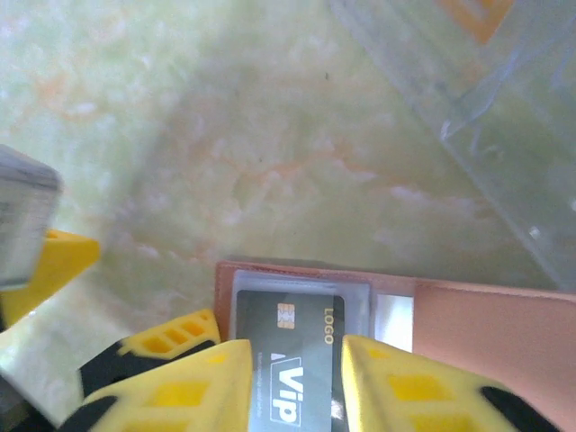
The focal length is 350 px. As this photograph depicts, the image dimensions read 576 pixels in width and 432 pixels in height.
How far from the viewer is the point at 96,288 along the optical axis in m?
0.229

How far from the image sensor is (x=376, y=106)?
0.165 meters

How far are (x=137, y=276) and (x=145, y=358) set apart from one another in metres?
0.098

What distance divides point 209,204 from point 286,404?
0.360 feet

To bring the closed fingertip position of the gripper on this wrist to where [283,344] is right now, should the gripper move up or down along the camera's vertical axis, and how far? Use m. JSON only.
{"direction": "down", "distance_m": 0.022}

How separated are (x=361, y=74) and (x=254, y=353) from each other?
144mm

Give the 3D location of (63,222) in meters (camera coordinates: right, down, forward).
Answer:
(-0.163, 0.004, 0.249)

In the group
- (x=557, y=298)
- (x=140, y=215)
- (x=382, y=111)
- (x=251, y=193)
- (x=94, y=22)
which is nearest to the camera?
(x=557, y=298)

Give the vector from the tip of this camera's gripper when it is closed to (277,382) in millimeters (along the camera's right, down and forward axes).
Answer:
(-8, 40, 67)

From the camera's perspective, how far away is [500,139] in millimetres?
142

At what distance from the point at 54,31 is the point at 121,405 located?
12.67 inches

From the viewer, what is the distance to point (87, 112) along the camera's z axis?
0.250 m

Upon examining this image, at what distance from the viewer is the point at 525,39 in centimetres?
14.1

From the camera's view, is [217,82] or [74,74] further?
[74,74]

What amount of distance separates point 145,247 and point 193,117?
0.085 metres

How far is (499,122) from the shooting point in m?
0.143

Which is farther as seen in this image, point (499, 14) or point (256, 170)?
point (256, 170)

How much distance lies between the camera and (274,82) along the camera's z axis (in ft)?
0.619

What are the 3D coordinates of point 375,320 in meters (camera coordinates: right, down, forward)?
(0.037, 0.045, 0.152)

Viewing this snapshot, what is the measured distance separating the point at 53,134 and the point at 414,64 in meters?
0.259

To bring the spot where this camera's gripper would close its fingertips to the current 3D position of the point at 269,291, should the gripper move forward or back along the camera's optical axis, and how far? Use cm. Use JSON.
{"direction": "forward", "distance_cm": 7.5}

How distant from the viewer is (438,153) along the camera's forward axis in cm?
15.2

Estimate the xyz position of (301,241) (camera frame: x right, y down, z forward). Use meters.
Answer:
(0.006, 0.012, 0.173)

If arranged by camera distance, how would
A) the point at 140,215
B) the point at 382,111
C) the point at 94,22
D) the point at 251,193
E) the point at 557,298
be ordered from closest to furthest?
the point at 557,298, the point at 382,111, the point at 251,193, the point at 140,215, the point at 94,22

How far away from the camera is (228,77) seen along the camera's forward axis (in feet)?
0.662

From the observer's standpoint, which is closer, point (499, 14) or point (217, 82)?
point (499, 14)

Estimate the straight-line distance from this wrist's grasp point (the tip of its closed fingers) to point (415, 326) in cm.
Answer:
7.6
